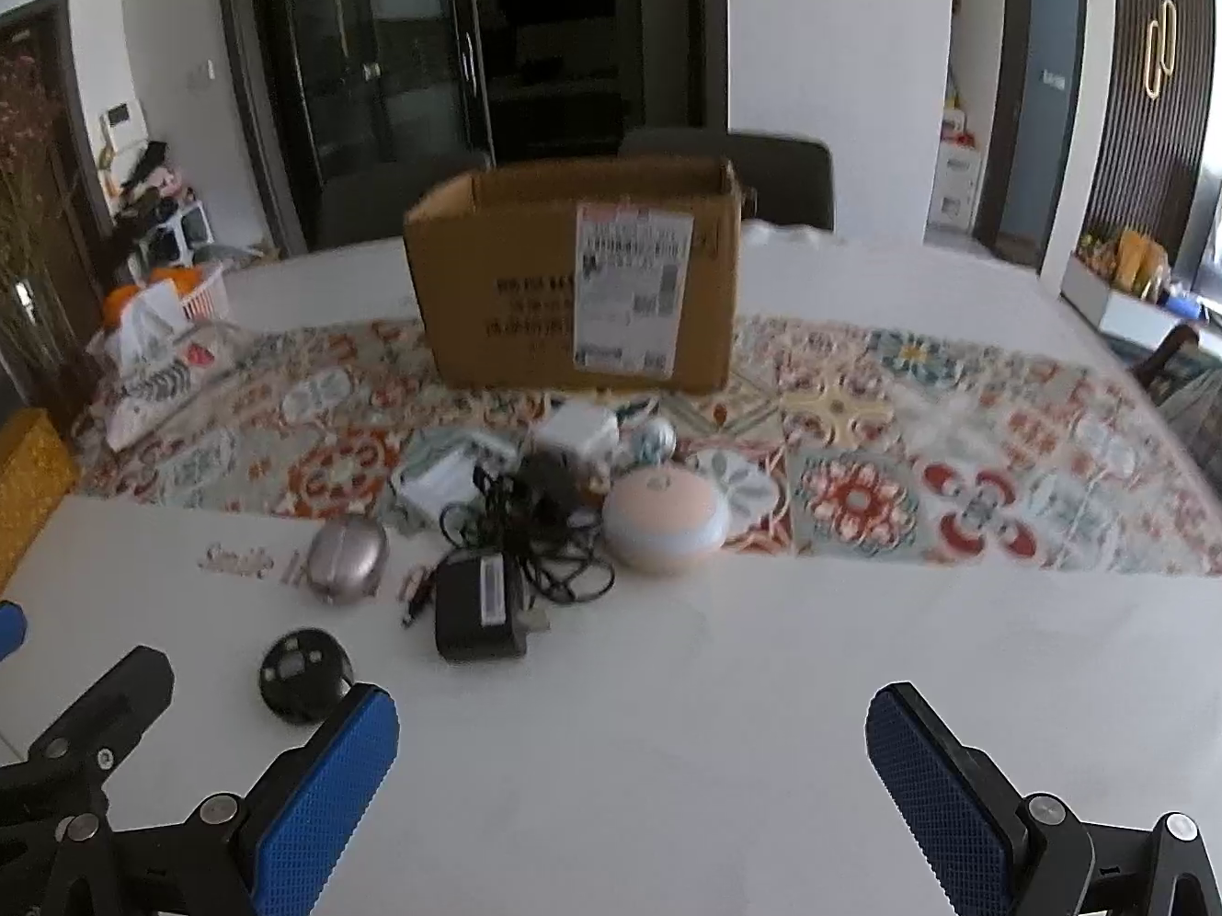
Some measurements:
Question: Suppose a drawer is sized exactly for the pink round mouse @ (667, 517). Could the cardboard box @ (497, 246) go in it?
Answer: No.

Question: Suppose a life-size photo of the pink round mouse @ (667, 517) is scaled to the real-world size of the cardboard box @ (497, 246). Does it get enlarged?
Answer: Yes.

